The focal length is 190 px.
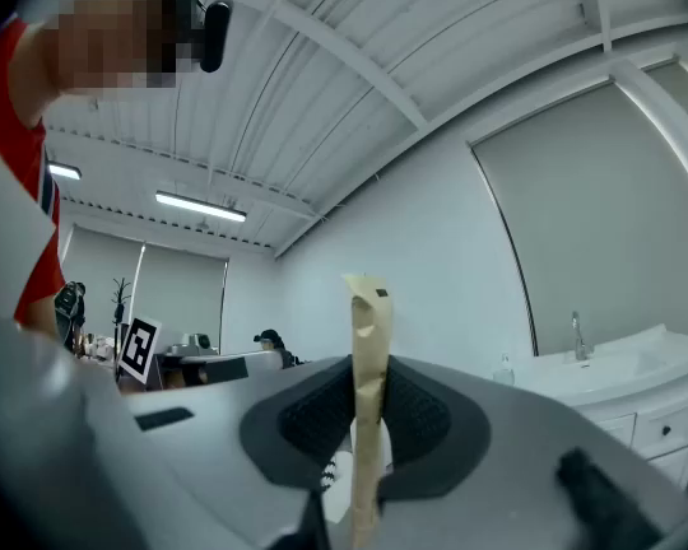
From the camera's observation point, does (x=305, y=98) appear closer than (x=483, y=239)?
No

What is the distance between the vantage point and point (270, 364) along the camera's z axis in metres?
0.171

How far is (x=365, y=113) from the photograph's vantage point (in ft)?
4.601

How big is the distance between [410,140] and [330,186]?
1221 millimetres

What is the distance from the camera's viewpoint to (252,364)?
16.5cm

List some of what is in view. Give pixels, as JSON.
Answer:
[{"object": "flat tan packet", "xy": [370, 331]}]

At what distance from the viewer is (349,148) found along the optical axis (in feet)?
5.877

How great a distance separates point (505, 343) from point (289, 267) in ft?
11.644

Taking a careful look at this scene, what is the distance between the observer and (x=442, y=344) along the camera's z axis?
1.212 m

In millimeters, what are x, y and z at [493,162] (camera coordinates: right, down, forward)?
(1191, -904, 1117)

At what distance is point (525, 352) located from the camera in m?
0.775

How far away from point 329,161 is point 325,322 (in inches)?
77.57

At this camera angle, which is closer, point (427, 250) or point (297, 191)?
point (427, 250)

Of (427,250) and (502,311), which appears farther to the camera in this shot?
(427,250)

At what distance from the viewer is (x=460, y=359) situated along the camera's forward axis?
1.092 meters

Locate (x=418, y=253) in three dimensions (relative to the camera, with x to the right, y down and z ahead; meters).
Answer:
(0.603, -0.167, 1.474)

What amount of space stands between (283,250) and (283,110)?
2.711m

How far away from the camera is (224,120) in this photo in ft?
4.503
